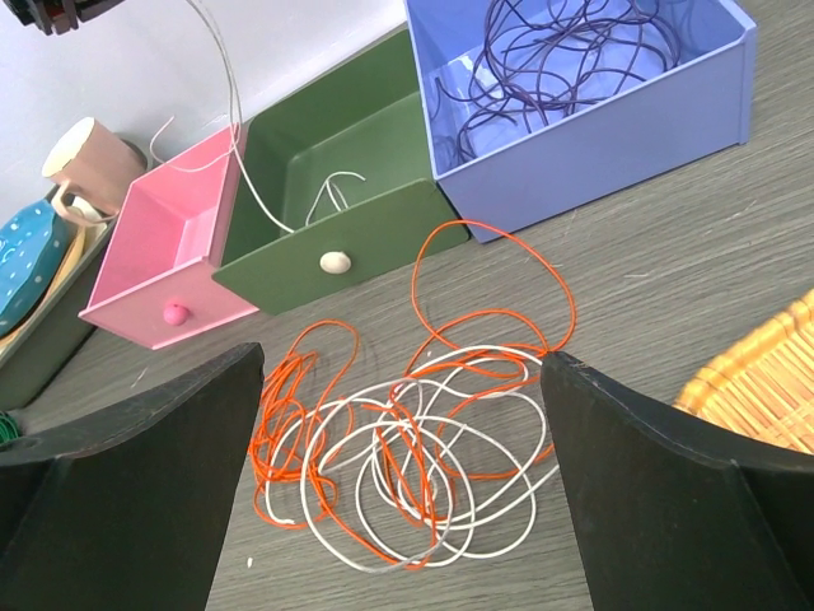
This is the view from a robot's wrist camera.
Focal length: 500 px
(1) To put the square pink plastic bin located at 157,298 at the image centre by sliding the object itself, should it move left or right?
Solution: right
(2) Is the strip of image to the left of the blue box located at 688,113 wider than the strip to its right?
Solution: yes
